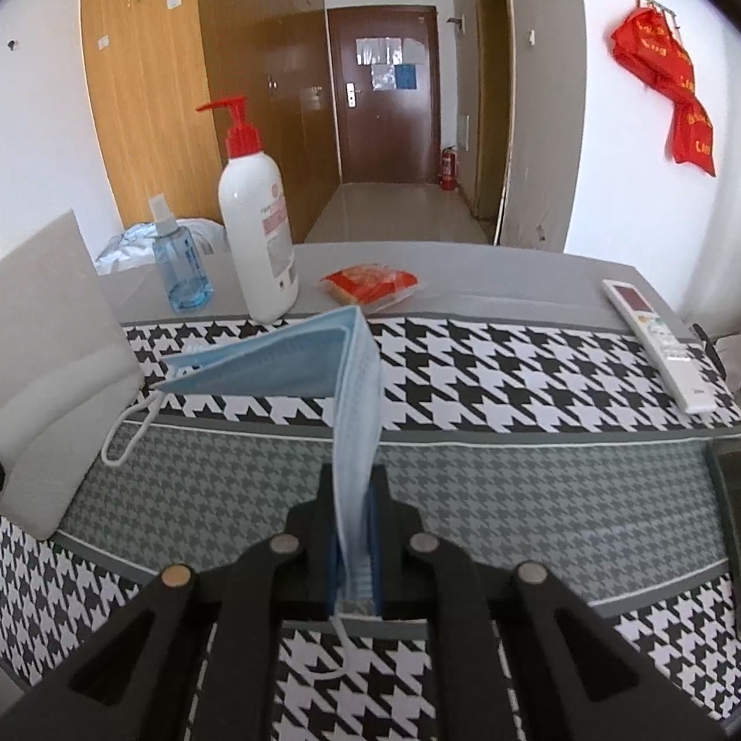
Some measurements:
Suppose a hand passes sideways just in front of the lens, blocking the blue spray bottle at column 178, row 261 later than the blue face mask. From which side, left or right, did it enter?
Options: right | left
right
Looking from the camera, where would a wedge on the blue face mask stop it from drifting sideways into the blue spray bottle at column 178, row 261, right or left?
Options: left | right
left
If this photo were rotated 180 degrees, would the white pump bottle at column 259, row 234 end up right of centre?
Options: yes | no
yes
